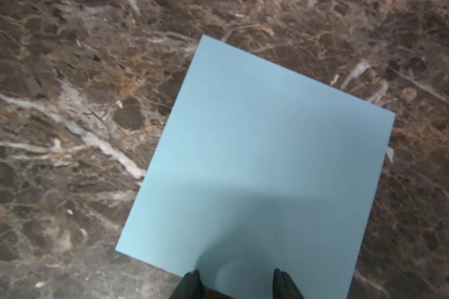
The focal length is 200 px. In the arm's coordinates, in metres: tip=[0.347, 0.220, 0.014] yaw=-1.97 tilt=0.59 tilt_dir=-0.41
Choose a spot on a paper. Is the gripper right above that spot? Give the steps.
Paper: at (260, 154)
Going straight down, the gripper lands at: (235, 274)
Error right in the image ≈ 0.013 m
Error up in the image ≈ 0.059 m
Image right, in the arm's axes = (cos(yaw), sin(yaw)) = (cos(-1.97), sin(-1.97)) = (-0.389, -0.921)
Image up, in the arm's axes = (-sin(yaw), cos(yaw)) = (0.921, -0.389)
Move = error right * image right + error up * image up = 0.013 * (-0.389, -0.921) + 0.059 * (0.921, -0.389) = (0.049, -0.035) m
Target = tip + move = (0.347, 0.220) + (0.049, -0.035) = (0.396, 0.185) m
Length of the move = sqrt(0.049^2 + (-0.035)^2) = 0.060 m
Lined up (within 0.02 m)? 0.060 >= 0.02, so no
